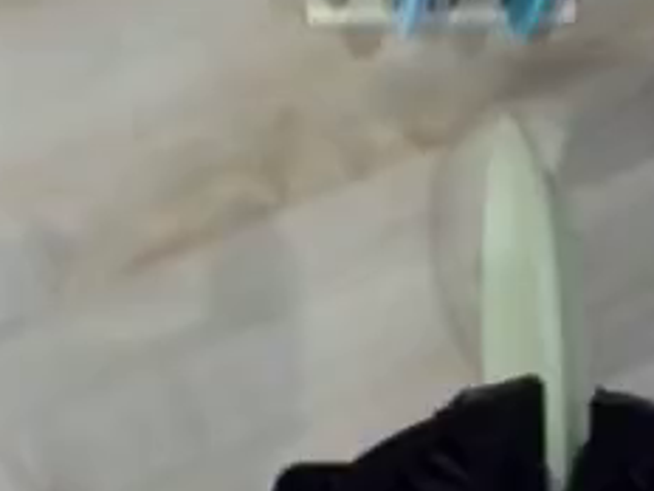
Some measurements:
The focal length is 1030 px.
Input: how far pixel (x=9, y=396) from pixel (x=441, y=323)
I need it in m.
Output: ~0.210 meters.
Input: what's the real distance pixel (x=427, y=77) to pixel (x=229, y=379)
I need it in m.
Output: ~0.176 meters.
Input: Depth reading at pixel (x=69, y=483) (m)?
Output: ~0.531 meters.
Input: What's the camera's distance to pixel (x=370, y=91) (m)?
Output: ~0.515 meters.
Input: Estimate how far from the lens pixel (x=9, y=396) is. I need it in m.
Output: ~0.536 meters.
